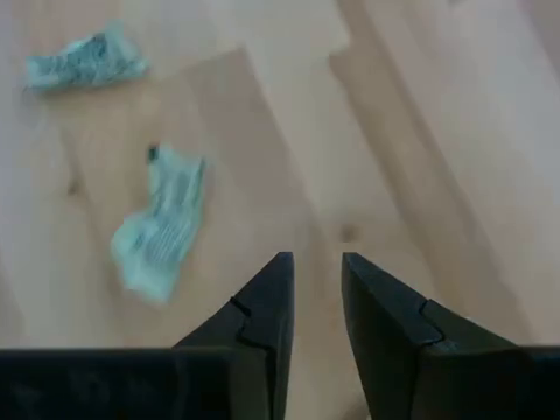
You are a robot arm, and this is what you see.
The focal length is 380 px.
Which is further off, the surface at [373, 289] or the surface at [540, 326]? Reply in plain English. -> Checking the surface at [373, 289] against the surface at [540, 326], the farther from the camera turns out to be the surface at [540, 326].
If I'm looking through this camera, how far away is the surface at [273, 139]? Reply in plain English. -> From where the picture was taken, the surface at [273, 139] is about 162mm away.
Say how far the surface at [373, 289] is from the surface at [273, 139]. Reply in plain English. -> Between the surface at [373, 289] and the surface at [273, 139], the distance is 95mm.
